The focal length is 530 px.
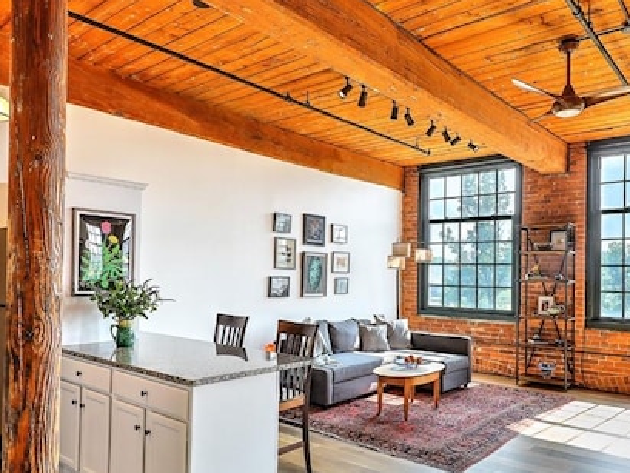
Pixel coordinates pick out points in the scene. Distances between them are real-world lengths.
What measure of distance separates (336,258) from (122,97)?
11.7 feet

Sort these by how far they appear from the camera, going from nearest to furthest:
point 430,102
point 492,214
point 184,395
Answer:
point 184,395 → point 430,102 → point 492,214

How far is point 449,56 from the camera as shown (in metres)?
4.39

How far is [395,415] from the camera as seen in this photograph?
514cm

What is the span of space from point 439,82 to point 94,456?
12.2 ft

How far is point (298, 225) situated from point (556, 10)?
3873 mm

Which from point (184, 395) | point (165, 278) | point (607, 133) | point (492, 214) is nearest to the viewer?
point (184, 395)

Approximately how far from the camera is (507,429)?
4.87 m

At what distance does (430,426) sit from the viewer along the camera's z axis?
481cm

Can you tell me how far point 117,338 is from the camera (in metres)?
3.65

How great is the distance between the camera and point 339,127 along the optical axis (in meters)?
6.49

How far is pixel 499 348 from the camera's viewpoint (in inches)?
297

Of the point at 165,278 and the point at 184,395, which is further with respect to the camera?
the point at 165,278

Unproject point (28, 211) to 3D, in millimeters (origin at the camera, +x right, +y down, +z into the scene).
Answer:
(-1021, -87, 1859)

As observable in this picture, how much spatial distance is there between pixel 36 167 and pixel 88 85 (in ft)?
10.1

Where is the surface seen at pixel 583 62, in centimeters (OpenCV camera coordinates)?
(219, -142, 452)

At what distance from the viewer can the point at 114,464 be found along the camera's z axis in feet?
9.90

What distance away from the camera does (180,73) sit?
4.83 m

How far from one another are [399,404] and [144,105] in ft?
13.1

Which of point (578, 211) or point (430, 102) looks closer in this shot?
point (430, 102)

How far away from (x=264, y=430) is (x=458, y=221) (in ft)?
19.5

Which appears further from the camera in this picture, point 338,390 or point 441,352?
point 441,352

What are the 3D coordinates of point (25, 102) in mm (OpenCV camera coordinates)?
(-1040, -479, 1891)
